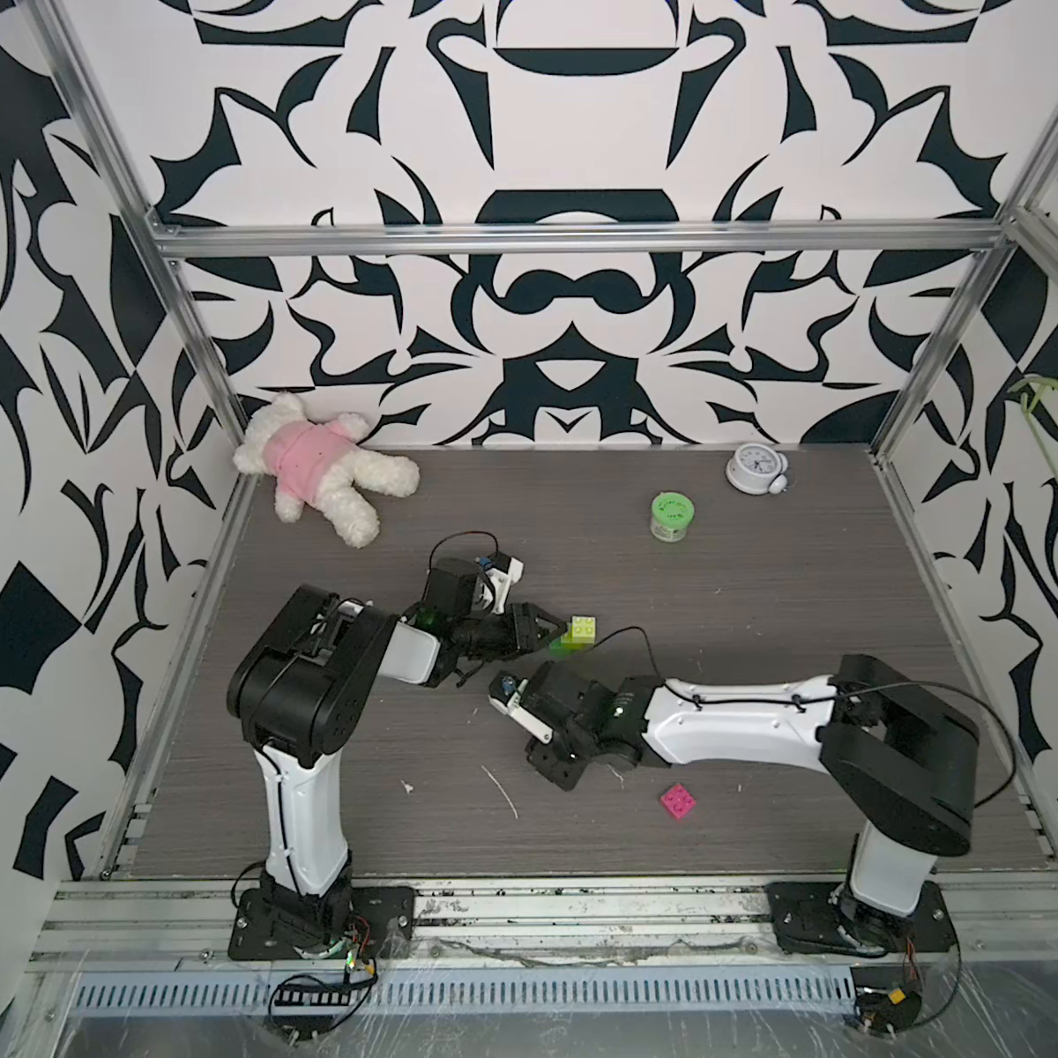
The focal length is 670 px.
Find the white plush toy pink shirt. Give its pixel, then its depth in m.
(310, 461), 1.080 m
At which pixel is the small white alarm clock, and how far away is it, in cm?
(758, 468), 115.6 cm
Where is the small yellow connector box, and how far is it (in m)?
(882, 997), 0.714 m
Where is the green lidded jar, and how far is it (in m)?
(672, 511), 1.080 m
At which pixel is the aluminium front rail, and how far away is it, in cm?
(86, 926), 76.5 cm
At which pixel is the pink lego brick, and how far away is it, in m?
(677, 801), 0.821 m
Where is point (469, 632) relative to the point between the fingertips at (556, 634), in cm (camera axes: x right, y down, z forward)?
-11.5, -2.1, -10.9
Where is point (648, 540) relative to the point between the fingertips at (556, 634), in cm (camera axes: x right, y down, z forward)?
15.6, -13.1, 14.2
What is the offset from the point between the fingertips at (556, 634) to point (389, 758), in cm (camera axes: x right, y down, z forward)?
-22.2, 14.7, -9.0
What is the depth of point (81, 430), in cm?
83.0
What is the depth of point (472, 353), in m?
1.123
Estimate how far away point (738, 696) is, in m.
0.563
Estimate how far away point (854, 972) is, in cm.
73.3
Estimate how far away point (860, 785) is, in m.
0.459
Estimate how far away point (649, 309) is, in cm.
106.4
